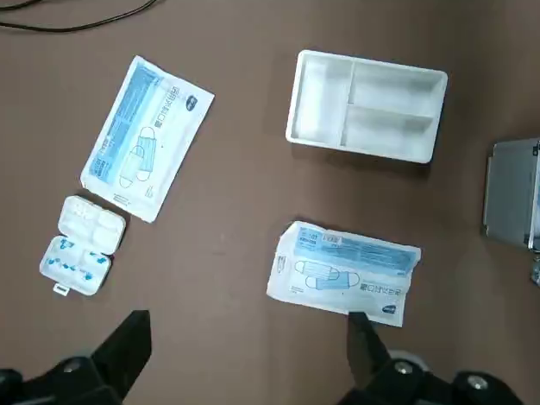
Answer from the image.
Which is closest to the camera between the surface at <405, 89> and the surface at <386, 363>? Tell me briefly.
The surface at <386, 363> is closest.
Quick check: how far is the surface at <365, 91> from the surface at <128, 312> in centimetres? Tell me briefly.
It's about 57.1cm.
How far back from the lens is the surface at <365, 91> in centimetres? Tell me briefly.
I'd estimate 55.7cm.
What's the range from the camera to the surface at <128, 312> in centimetres? Tell me briefly.
Approximately 60.5cm.
Along the viewing direction, how far away is the surface at <56, 303> in centimetres? Tell me briefly.
Estimated at 60.8cm.
Estimate, in the real 3D scene, the distance from the surface at <530, 359> to the surface at <56, 303>. In centimetres, please. Tell me briefly.
About 86.3cm.
How far does the surface at <307, 208> lie from the point of view of this shot in centimetres? Tell me briefly.
It's about 57.8cm away.
Depth of the surface at <530, 359> from the viewer in centimetres? Tell me briefly.
I'd say 58.9cm.
